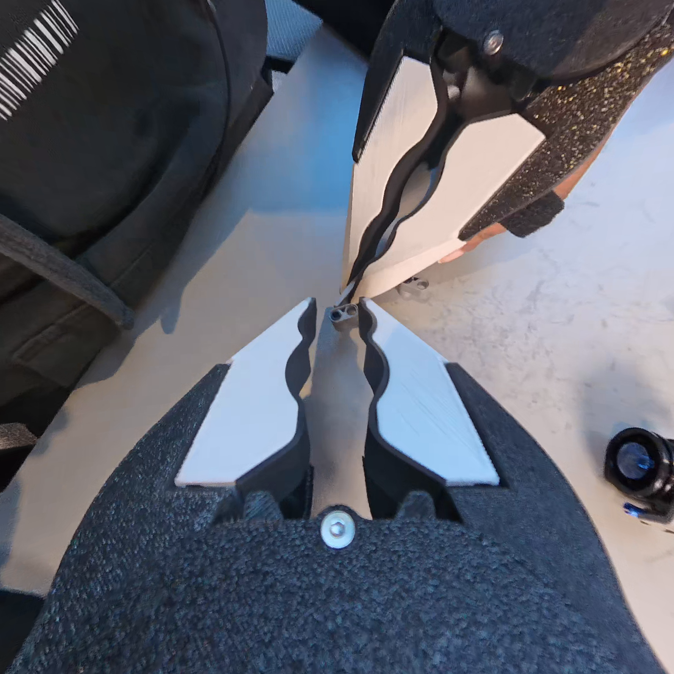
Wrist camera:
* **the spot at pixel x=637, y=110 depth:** 190 mm
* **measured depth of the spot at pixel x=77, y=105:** 126 mm
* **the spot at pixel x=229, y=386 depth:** 86 mm
